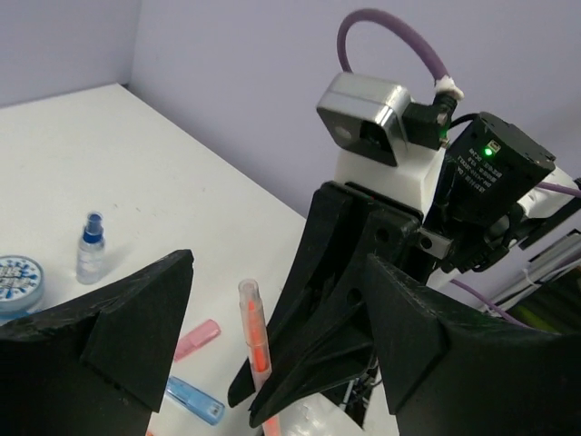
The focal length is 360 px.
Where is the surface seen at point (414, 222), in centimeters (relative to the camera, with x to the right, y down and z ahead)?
(6.2, 0.1, 17.7)

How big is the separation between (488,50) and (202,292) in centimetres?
60.2

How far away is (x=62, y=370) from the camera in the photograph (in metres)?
0.07

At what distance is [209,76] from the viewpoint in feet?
2.65

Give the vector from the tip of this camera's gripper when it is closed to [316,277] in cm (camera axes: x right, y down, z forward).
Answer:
(2.0, 1.4, 4.3)

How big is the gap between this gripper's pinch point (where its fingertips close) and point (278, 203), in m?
0.67

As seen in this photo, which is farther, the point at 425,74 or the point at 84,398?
the point at 425,74

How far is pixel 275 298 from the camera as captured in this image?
2.058ft

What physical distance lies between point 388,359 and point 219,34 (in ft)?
2.62

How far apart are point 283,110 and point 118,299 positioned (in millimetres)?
729

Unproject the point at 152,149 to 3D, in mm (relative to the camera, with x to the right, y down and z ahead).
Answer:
(-294, -152, 754)

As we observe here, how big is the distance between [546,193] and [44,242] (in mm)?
642

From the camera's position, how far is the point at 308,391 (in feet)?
0.64

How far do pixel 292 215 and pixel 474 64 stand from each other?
447 mm

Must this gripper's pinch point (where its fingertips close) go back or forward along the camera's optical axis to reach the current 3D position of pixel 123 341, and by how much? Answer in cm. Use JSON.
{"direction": "back", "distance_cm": 5.9}

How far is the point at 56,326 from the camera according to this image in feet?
0.23

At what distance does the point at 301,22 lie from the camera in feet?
2.21

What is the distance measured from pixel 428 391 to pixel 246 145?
2.679ft

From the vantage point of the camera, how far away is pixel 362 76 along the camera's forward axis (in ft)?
0.57

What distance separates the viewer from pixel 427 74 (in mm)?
626

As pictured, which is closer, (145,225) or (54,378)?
(54,378)

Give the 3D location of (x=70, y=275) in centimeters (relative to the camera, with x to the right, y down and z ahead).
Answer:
(-31.0, 7.7, 49.6)

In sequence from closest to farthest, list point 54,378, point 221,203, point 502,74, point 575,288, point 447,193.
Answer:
1. point 54,378
2. point 447,193
3. point 502,74
4. point 221,203
5. point 575,288

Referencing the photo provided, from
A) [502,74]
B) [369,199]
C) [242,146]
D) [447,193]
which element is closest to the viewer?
[369,199]

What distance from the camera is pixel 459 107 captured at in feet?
2.02

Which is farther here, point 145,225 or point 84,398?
point 145,225

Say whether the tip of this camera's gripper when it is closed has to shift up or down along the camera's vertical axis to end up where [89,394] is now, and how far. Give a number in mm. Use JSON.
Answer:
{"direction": "down", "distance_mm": 21}
